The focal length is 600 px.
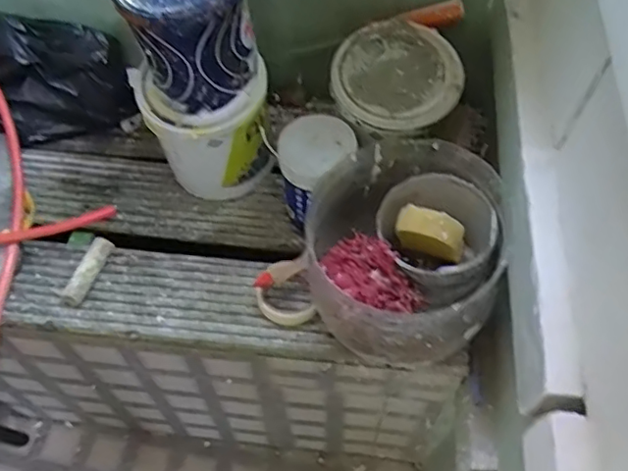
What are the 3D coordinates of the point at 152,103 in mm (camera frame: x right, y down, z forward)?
(-222, -182, 828)

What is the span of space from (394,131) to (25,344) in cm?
63.2

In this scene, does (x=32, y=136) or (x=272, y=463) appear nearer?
(x=32, y=136)

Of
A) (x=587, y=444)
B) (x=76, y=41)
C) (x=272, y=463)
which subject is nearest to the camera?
(x=587, y=444)

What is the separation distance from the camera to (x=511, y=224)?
67.9cm

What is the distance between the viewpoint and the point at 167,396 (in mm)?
1076

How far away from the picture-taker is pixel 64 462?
49.72 inches

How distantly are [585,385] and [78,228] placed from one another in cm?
73.3

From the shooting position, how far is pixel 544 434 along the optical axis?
1.760 feet

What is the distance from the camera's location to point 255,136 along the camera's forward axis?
2.895 feet

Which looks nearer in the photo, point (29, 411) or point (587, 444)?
point (587, 444)

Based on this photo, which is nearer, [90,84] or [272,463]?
[90,84]

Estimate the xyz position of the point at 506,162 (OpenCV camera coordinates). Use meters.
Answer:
(0.230, -0.087, 0.717)

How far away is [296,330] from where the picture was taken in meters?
0.860

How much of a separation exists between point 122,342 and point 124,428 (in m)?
0.486

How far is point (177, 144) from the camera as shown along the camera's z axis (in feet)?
2.730

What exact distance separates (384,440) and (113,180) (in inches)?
27.88

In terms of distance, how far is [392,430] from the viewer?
3.681 ft

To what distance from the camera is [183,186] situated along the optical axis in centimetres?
98.2

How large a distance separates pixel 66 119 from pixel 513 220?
0.746 metres

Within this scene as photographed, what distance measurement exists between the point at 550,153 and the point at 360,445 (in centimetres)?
80.9

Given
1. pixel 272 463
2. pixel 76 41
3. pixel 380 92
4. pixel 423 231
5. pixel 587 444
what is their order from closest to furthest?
pixel 587 444 < pixel 423 231 < pixel 380 92 < pixel 76 41 < pixel 272 463

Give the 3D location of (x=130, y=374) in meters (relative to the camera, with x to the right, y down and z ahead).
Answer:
(-0.303, 0.228, 0.989)
